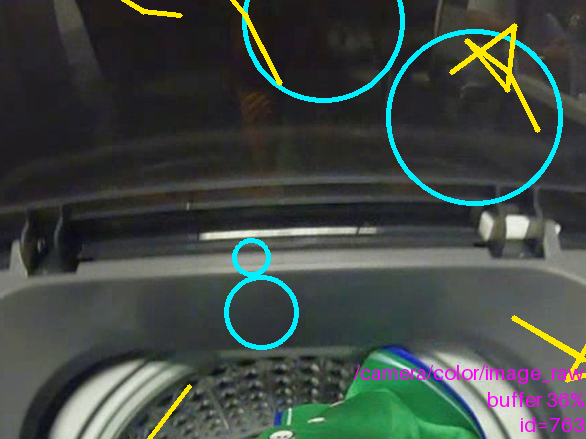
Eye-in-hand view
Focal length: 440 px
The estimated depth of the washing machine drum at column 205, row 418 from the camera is 233 mm.
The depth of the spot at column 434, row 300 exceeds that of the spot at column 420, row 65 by 33 mm.
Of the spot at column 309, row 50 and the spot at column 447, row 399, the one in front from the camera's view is the spot at column 309, row 50.
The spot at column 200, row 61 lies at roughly 174 mm from the camera.
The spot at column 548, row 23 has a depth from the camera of 152 mm.
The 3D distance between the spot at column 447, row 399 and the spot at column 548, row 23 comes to 223 mm.
